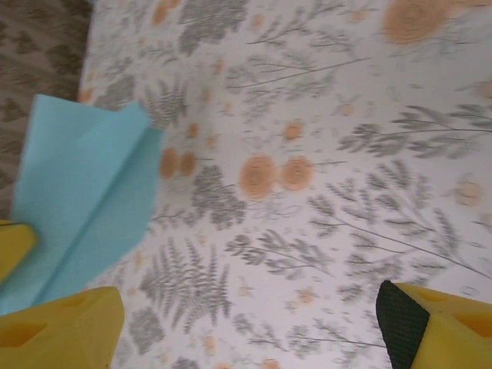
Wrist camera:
Compared with the fingertips, the sheet @ (327, 123) sits off to the side by six centimetres to the right.
Compared with the fingertips, the paper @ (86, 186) sits off to the side by twelve centimetres to the left.
The estimated depth of the sheet @ (327, 123) from the camera is twenty-four centimetres.
Only counting the approach direction, the paper is forward of the fingertip plane by thirteen centimetres.
